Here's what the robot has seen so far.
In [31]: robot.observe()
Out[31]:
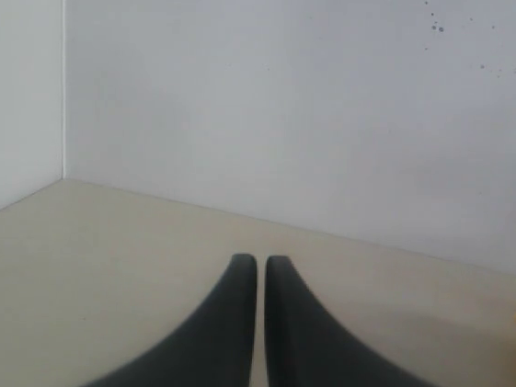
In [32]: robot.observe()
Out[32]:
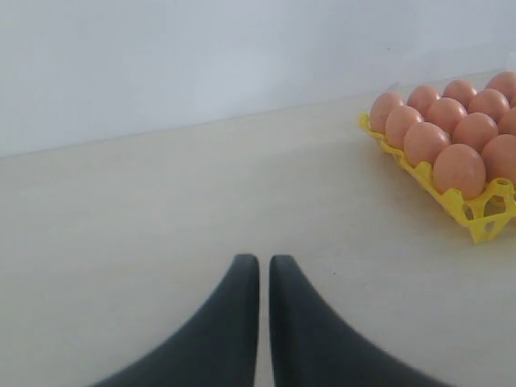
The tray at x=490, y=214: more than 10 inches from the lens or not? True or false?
true
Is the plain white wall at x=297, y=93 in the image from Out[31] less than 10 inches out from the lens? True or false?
false
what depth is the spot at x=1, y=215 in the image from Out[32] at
Around 20.9 inches.
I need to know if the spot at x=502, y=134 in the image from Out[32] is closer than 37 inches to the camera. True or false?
true
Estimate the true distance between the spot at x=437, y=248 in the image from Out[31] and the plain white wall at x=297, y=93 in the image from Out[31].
Roughly 10.1 inches.
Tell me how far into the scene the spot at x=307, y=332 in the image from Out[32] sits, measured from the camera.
The spot at x=307, y=332 in the image from Out[32] sits about 3.1 inches away.
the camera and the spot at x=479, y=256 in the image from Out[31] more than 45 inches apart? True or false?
false
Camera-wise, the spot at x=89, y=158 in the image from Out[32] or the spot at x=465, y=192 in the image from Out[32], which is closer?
It's the spot at x=465, y=192 in the image from Out[32].
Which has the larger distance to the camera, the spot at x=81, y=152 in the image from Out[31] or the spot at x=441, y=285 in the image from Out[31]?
The spot at x=81, y=152 in the image from Out[31].
